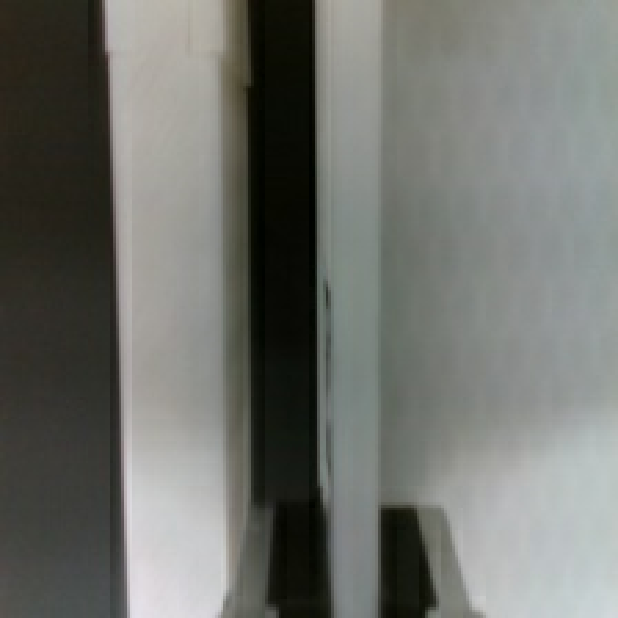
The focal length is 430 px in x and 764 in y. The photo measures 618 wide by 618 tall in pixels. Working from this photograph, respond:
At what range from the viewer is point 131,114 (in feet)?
0.265

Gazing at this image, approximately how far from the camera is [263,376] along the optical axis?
11.2 cm

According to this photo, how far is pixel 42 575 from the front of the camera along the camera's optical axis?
11.9cm

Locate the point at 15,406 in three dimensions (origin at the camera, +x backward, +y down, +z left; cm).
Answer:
(-11.4, 1.5, 7.8)

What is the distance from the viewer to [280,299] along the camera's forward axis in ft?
0.362

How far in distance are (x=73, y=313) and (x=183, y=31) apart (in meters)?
0.059

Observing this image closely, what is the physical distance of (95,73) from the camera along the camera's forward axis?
107mm

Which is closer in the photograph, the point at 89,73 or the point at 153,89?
the point at 153,89

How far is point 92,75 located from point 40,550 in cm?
7.3

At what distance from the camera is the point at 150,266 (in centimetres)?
8.3

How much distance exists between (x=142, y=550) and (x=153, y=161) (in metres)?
0.044

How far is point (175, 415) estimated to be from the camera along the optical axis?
0.085m

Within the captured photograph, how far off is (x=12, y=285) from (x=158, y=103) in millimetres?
60

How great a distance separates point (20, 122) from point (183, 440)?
2.57 inches

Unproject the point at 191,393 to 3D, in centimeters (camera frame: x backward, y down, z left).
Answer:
(-8.5, 1.0, 2.4)

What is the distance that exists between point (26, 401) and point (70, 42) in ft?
0.175

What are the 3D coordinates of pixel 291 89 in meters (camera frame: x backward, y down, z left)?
(-0.106, -0.029, 0.005)

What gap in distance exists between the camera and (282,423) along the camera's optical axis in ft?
0.372

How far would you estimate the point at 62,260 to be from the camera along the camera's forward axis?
111 millimetres

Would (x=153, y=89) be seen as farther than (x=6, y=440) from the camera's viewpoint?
No

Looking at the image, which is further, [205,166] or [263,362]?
[263,362]
